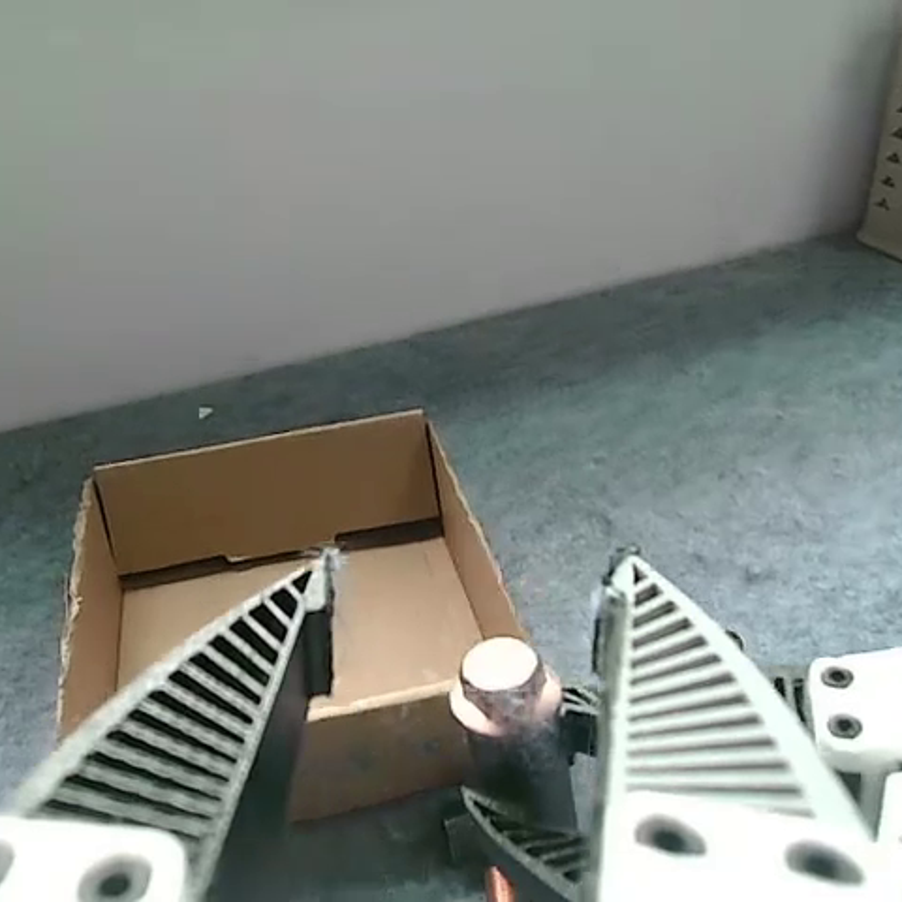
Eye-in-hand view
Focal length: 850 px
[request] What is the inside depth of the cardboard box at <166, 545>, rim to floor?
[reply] 51 millimeters
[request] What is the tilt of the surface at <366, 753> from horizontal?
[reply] 88 deg
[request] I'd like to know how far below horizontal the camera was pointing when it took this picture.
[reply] 37 deg
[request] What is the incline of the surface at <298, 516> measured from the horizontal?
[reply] 64 deg
